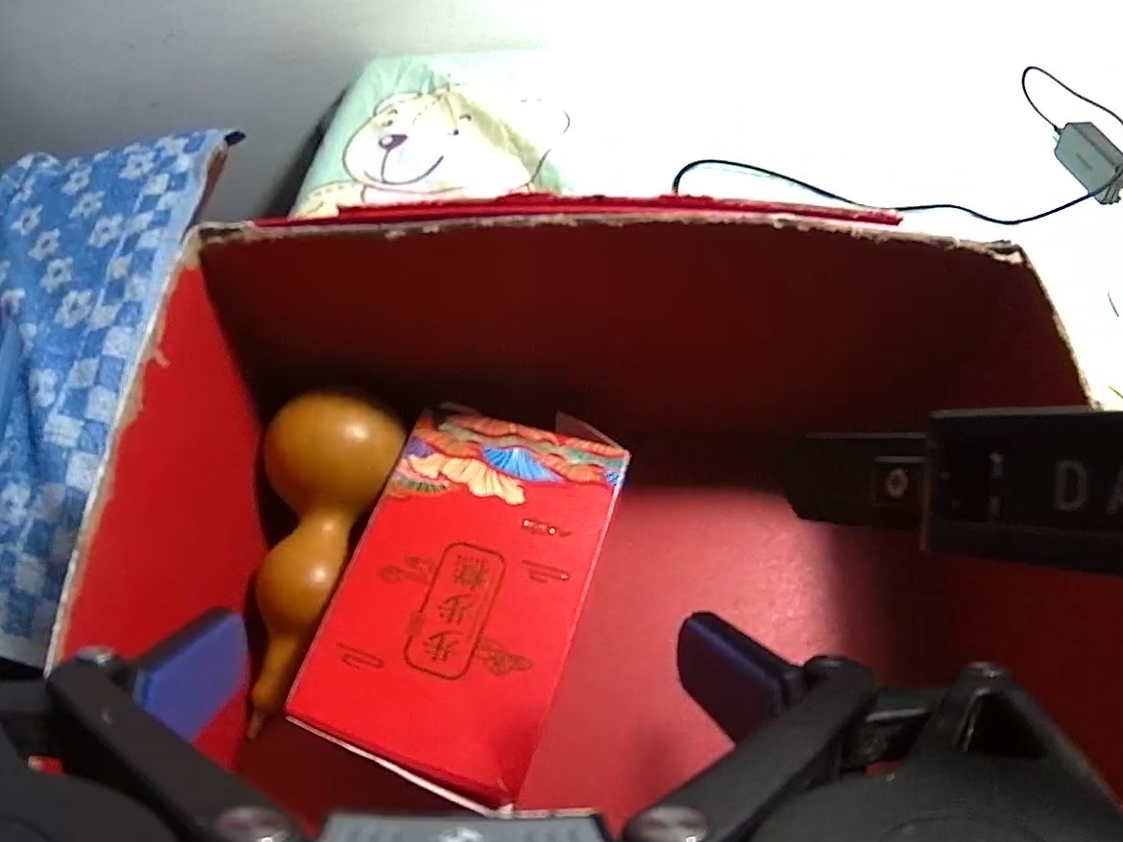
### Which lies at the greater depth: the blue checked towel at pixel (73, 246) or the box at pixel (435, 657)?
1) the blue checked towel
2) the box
1

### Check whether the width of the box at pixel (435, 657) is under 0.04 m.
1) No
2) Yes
1

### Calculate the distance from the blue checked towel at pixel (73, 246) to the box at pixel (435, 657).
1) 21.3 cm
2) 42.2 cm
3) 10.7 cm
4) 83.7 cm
2

